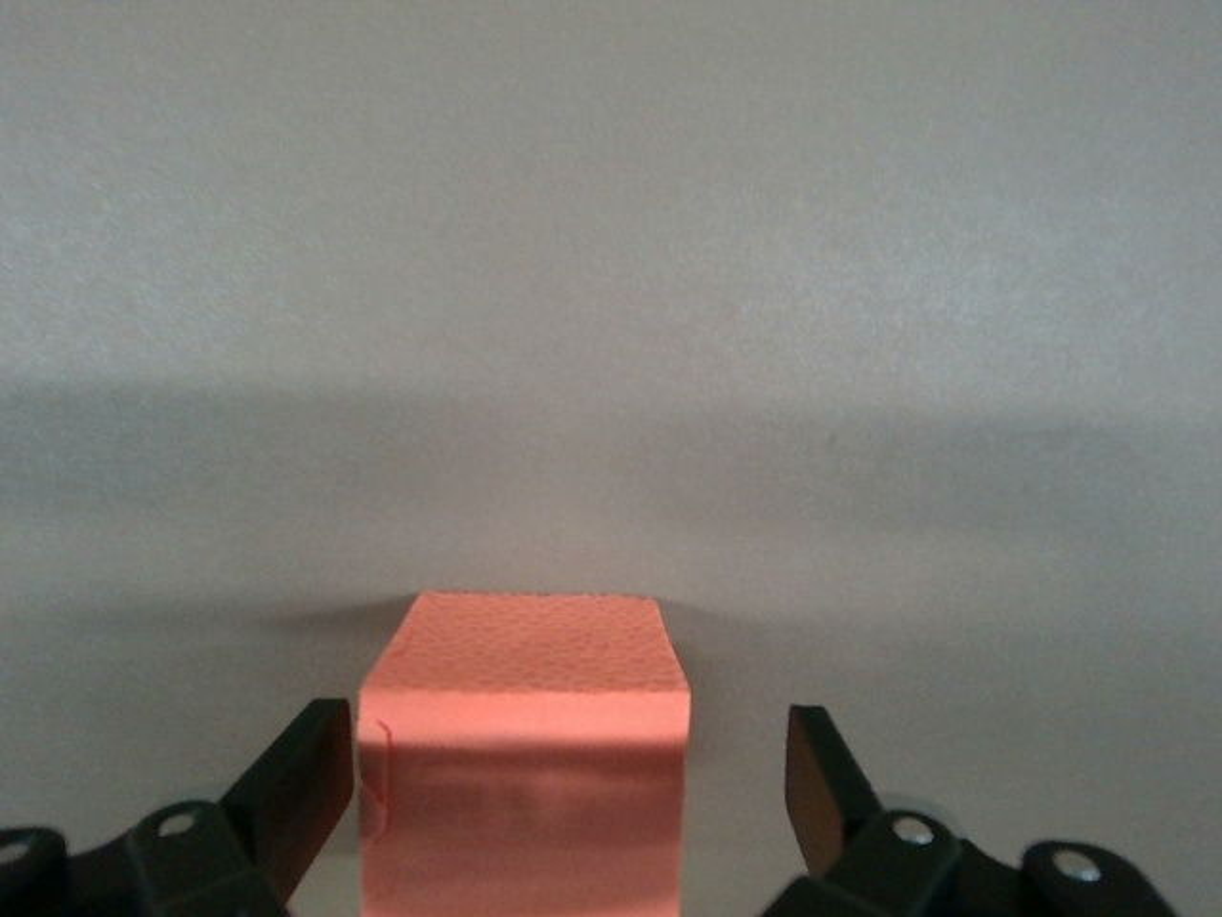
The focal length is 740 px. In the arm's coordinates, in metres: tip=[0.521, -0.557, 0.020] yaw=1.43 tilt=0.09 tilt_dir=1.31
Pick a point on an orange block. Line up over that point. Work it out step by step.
Orange block: at (526, 747)
Spot straight below the gripper: (570, 746)
Offset right in the picture ≈ -0.008 m
Offset up in the picture ≈ 0.017 m
Picture right, in the arm's axes = (cos(yaw), sin(yaw)) = (cos(1.43), sin(1.43)) = (0.140, 0.990)
Picture up, in the arm's axes = (-sin(yaw), cos(yaw)) = (-0.990, 0.140)
Move = offset right * picture right + offset up * picture up = -0.008 * (0.140, 0.990) + 0.017 * (-0.990, 0.140) = (-0.018, -0.006) m
Goal = tip + move = (0.521, -0.557) + (-0.018, -0.006) = (0.503, -0.563) m
Length of the move = sqrt((-0.018)^2 + (-0.006)^2) = 0.019 m
Lined up before moving (within 0.02 m)? 0.019 < 0.02, so yes
